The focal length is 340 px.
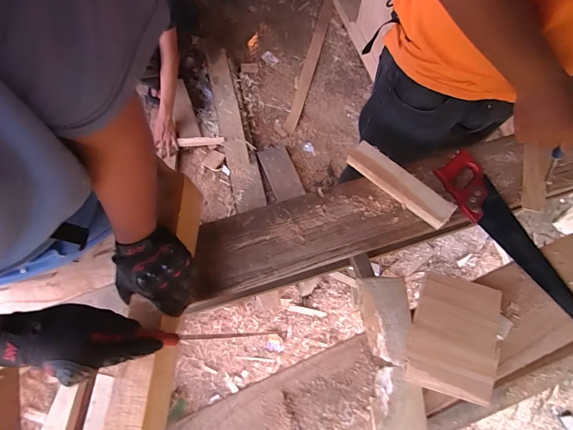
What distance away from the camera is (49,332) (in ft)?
1.349

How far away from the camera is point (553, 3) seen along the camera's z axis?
0.431 metres

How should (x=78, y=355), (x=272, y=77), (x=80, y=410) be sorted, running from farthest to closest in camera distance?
(x=272, y=77), (x=80, y=410), (x=78, y=355)

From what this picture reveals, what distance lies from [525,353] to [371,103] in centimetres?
58.3

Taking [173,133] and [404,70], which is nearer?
[404,70]

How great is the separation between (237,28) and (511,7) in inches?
56.64

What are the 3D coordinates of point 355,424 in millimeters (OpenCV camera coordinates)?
(121, 368, 586)

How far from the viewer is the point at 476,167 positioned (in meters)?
0.714

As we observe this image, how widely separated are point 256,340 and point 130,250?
95.6 cm

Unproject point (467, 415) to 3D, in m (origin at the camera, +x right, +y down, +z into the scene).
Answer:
(0.328, 0.362, 0.600)

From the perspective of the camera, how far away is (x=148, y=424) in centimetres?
52.6

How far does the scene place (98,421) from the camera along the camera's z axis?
121.9 cm

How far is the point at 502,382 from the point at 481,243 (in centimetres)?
80.1

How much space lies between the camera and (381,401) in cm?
58.5

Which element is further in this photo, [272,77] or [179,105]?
[272,77]

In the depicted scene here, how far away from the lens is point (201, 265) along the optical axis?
68.3cm

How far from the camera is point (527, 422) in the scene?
1554 millimetres

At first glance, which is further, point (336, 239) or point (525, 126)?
point (336, 239)

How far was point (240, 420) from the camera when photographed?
0.595 metres

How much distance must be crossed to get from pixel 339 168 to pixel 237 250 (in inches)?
34.33

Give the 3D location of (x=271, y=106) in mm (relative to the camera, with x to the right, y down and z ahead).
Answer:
(-68, -487, 1521)

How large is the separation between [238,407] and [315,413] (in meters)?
0.136

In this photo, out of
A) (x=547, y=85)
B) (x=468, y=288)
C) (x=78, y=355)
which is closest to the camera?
(x=78, y=355)
